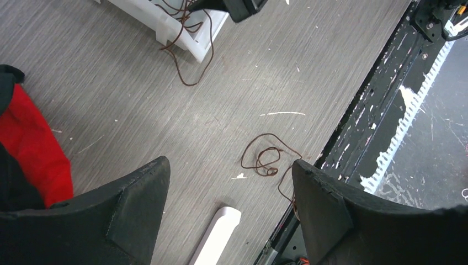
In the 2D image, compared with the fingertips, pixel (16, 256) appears lower.
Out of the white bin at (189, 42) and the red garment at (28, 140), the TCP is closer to the white bin.
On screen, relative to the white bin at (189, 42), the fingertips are lower.
